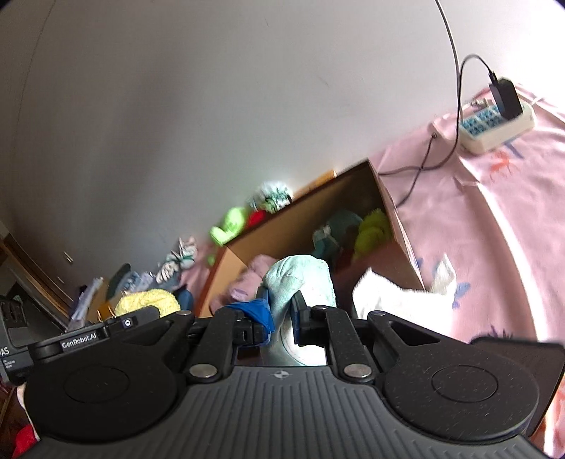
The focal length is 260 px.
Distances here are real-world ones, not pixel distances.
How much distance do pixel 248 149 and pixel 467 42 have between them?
25.76 inches

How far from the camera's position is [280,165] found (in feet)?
2.301

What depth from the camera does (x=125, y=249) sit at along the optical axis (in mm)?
1074

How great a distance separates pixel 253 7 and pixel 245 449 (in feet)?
2.273

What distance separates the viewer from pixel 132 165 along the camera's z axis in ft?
2.570

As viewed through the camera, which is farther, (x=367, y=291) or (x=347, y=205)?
(x=347, y=205)

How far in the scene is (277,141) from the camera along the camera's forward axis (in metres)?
0.659

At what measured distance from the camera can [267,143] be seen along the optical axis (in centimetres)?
66.9

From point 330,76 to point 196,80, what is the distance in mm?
340

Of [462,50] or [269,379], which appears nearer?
[269,379]

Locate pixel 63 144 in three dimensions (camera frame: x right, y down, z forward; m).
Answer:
(-0.912, -0.355, 0.769)

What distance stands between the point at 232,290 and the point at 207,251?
21.15 inches

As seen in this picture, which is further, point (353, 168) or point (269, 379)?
point (353, 168)

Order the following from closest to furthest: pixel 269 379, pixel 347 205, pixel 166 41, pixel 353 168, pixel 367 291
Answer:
pixel 269 379 < pixel 367 291 < pixel 353 168 < pixel 347 205 < pixel 166 41

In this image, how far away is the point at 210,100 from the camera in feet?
2.017

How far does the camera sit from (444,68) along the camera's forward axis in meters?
0.449

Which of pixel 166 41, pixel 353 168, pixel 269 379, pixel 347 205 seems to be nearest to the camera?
pixel 269 379

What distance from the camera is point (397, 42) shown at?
1.452 feet

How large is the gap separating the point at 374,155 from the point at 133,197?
0.832 m

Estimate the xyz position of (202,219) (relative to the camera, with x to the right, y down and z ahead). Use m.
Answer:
(-0.271, -0.037, 0.872)

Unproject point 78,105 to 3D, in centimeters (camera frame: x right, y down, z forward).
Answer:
(-73.5, -44.9, 65.6)

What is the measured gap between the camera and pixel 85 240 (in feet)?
3.679

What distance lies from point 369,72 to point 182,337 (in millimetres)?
632
